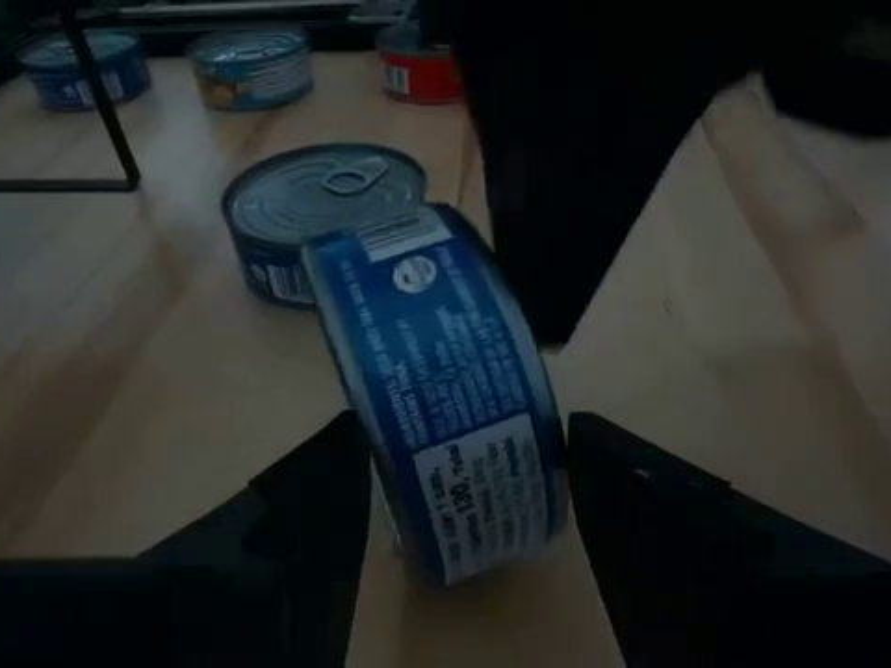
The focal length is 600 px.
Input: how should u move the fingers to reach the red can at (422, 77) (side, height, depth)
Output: 1.2 cm left, 8.2 cm up and 32.0 cm forward in the gripper frame.
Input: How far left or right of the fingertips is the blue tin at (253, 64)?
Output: I'd say 12.2 cm left.
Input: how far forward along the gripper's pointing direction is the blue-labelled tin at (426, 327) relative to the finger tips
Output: Close to 0.9 cm.
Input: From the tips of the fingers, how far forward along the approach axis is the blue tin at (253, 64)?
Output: Around 32.8 cm forward.
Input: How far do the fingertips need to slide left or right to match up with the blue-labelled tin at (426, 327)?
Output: 1.0 cm left.
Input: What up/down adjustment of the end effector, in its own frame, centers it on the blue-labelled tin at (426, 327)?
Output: I'd say 1.9 cm up.
